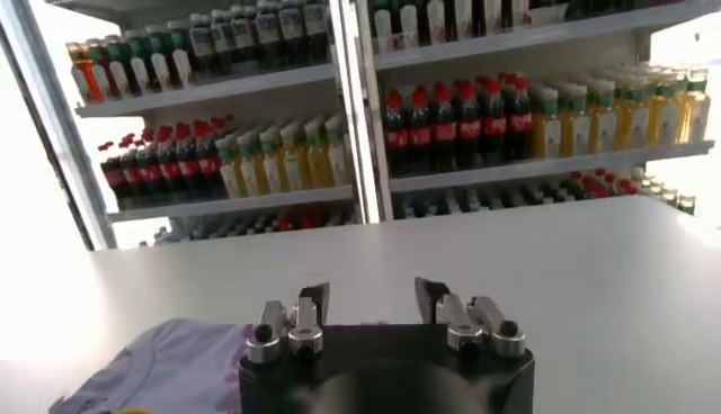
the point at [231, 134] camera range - 123.6 cm
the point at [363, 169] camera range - 102.5 cm
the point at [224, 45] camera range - 110.9 cm
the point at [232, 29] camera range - 109.0 cm
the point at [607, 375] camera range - 29.1 cm
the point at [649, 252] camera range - 43.9 cm
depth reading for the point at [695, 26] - 106.2 cm
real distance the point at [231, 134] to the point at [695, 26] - 142.3 cm
